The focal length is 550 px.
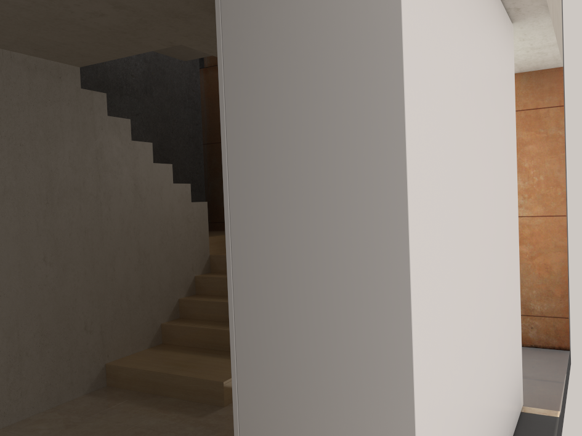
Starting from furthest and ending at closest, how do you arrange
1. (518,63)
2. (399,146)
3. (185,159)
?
(185,159) > (518,63) > (399,146)

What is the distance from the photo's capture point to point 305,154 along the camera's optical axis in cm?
159

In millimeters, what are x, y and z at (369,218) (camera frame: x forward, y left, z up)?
(1505, -217, 0)

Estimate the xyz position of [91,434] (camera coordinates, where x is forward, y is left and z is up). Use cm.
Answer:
(342, 125, -136)

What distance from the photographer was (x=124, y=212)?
4.54m

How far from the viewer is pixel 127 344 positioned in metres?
4.54

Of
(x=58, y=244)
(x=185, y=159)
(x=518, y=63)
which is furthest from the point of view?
(x=185, y=159)

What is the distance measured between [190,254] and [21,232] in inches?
70.8

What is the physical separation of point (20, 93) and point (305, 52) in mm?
2895

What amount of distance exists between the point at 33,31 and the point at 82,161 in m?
1.13

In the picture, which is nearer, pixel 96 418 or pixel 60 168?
pixel 96 418

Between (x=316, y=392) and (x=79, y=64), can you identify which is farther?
(x=79, y=64)

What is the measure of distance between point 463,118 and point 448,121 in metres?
0.26

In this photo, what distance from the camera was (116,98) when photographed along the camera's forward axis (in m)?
5.55

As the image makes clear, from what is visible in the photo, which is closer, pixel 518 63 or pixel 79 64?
pixel 79 64

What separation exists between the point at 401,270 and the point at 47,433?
2980 mm

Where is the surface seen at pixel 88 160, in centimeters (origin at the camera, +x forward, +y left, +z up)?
(423, 157, 44)

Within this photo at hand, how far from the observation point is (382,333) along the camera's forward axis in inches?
59.2

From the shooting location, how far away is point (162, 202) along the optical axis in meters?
4.95

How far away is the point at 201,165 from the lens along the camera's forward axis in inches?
265

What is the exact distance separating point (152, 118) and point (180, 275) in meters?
1.90

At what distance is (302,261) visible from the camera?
5.30 ft

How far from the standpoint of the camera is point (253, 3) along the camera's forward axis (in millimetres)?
1654
